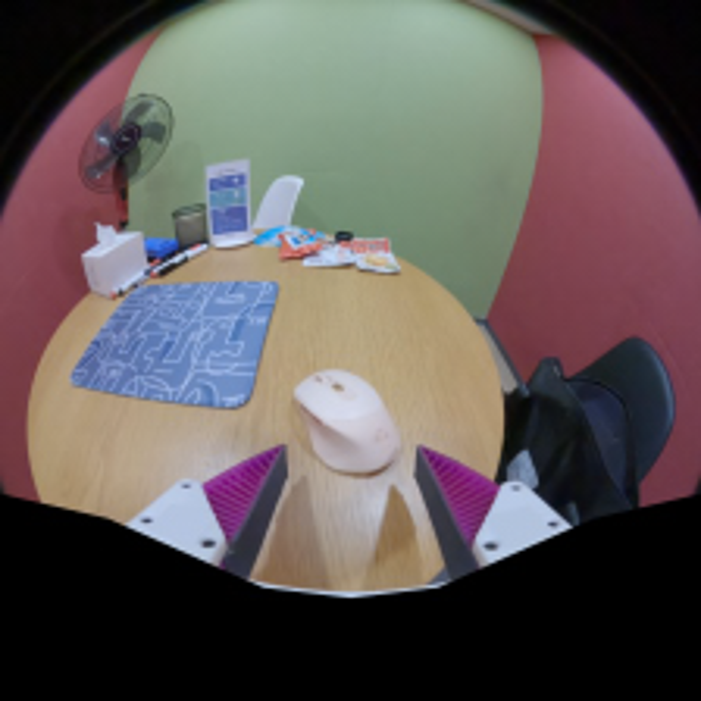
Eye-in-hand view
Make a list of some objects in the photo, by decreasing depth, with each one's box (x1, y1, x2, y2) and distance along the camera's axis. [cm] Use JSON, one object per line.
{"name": "white chair", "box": [253, 175, 304, 228], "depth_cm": 91.0}
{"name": "snack packet", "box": [350, 238, 391, 253], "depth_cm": 57.2}
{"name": "snack packet", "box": [304, 244, 354, 266], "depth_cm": 52.3}
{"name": "snack packet", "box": [357, 253, 401, 272], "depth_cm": 52.2}
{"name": "snack packet", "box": [279, 228, 329, 260], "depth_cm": 51.2}
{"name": "white sign stand", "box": [207, 160, 253, 247], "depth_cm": 45.6}
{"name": "blue box", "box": [144, 238, 178, 260], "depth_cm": 45.0}
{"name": "blue patterned mouse pad", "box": [72, 282, 279, 407], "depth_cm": 30.0}
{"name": "pink computer mouse", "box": [294, 369, 401, 473], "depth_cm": 20.4}

